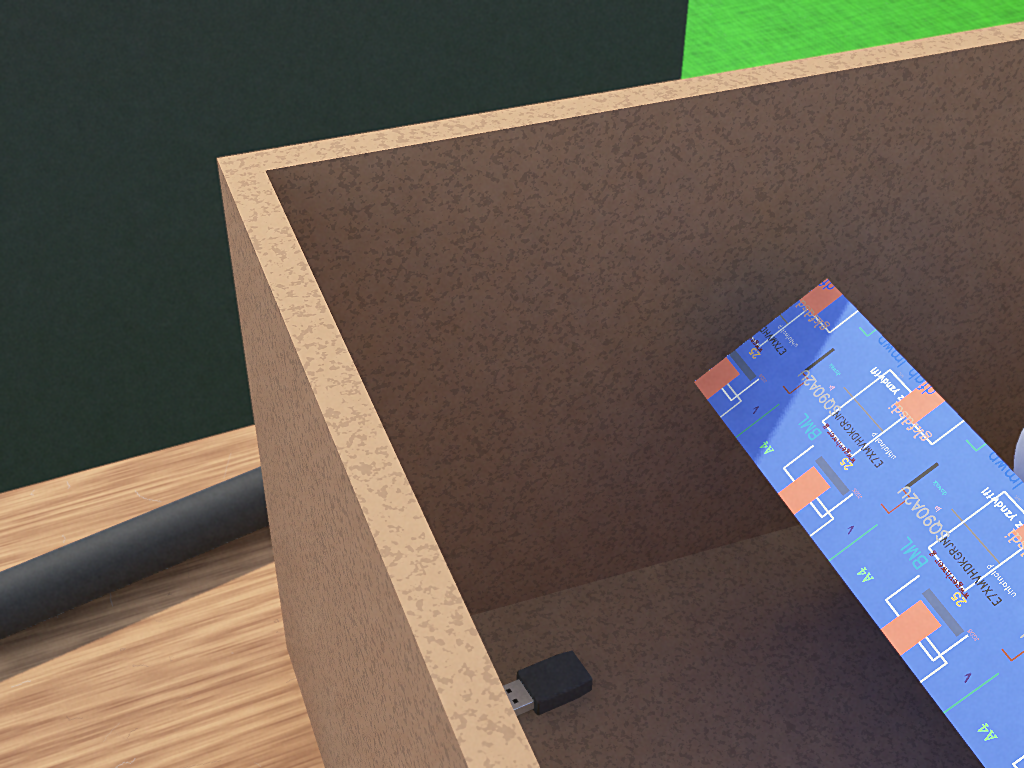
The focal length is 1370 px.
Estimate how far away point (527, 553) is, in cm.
54.3
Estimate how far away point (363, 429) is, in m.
0.311
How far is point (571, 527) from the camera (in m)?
0.543
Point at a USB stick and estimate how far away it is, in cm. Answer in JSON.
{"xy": [549, 684], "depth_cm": 51.6}
